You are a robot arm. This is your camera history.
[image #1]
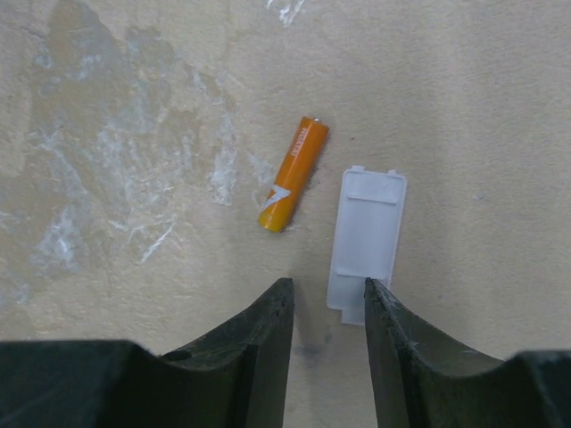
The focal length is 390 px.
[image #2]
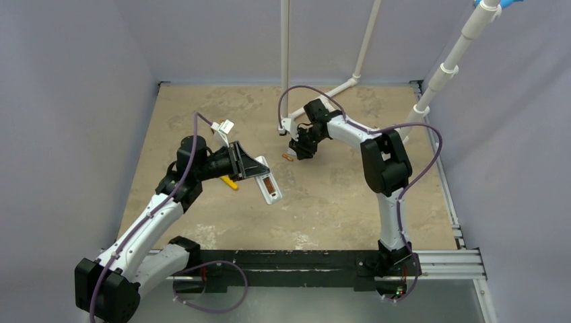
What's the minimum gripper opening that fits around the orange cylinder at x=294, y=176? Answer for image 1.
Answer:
1.1 cm
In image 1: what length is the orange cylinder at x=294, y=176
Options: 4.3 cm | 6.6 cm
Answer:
4.3 cm
